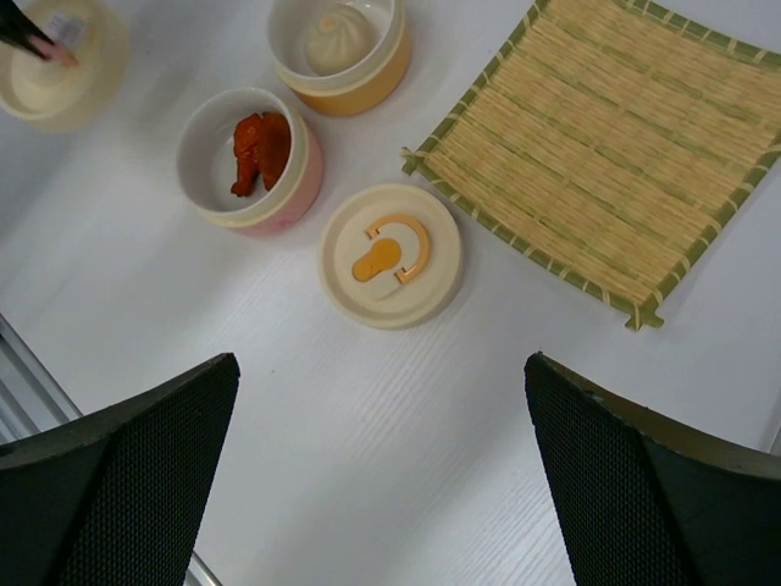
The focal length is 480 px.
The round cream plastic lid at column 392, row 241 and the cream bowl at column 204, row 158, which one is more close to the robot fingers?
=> the round cream plastic lid
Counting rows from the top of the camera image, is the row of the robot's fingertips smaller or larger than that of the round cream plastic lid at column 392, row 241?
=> larger
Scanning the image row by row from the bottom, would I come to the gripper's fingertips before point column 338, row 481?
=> no
